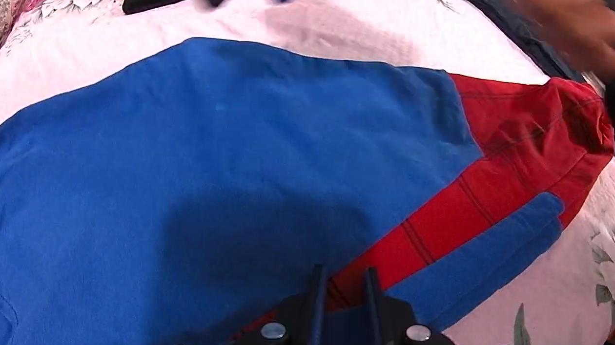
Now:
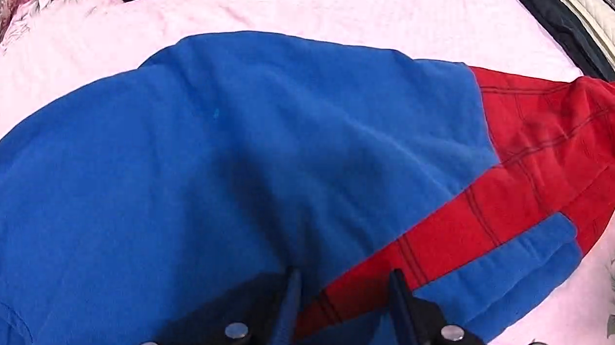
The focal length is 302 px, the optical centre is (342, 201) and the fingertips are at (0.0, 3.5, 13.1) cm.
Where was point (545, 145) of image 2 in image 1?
[524, 138]
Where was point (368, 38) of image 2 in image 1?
[347, 50]
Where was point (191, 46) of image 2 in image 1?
[187, 47]
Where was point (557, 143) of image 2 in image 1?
[535, 136]
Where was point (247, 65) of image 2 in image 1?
[242, 70]
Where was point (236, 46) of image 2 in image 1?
[230, 52]
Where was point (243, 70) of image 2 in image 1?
[236, 71]
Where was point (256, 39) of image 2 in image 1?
[249, 49]
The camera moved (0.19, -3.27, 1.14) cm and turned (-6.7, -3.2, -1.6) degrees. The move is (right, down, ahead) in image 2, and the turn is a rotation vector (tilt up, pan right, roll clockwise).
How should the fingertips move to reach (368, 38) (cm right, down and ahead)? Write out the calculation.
In image 1: (347, 50)
Lens distortion: noticeable, but triangulation still works here
With the camera's turn undone = (347, 50) rotated by (6.7, 3.2, 1.6) degrees = (370, 3)
Shift in y = 3 - 38 = -35 px
Pixels from centre = 3 - 201 = -198 px
Depth = (focal length * move down - pixels from centre * move ahead) / shift = (302 * (-3.27) - (-198) * 1.14) / (-35) = (-987.54 - (-225.72)) / (-35) = -761.82 / (-35) = 21.8 cm
Right of the camera: about 2.1 cm
Down from the camera: about -13.2 cm
Offset = (right, down, depth) - fingertips = (2.1, -13.2, 21.8) - (0.0, 3.5, 13.1) = (2.1, -16.7, 8.7) cm
Between the fingers? no
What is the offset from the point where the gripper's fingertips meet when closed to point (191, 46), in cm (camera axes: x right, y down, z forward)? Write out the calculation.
In image 1: (187, 47)
Lens distortion: too large to triangulate
Estimated depth: about 15.1 cm
Right of the camera: about -9.4 cm
Down from the camera: about -9.6 cm
Offset = (right, down, depth) - fingertips = (-9.4, -9.6, 15.1) - (0.0, 3.5, 13.1) = (-9.4, -13.1, 2.0) cm
Between the fingers? no
